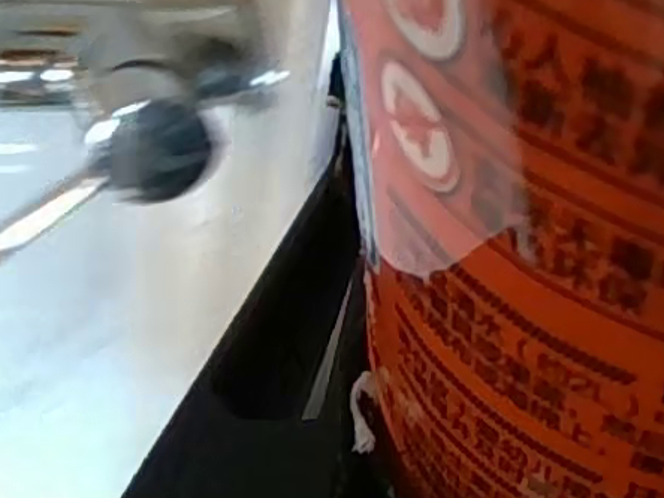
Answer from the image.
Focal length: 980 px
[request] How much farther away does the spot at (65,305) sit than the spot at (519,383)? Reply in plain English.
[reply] How much farther the spot at (65,305) is than the spot at (519,383) from the camera: 51.3 cm.
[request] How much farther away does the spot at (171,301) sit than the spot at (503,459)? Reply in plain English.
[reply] How much farther the spot at (171,301) is than the spot at (503,459) from the camera: 52.7 cm.
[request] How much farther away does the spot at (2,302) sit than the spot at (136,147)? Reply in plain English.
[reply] How much farther the spot at (2,302) is than the spot at (136,147) from the camera: 19.4 cm.
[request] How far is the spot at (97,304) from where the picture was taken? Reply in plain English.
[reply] The range from the camera to the spot at (97,304) is 58.0 cm.
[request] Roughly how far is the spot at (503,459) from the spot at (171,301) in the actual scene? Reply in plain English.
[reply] A string stretched from the spot at (503,459) to the spot at (171,301) would measure 53.7 cm.
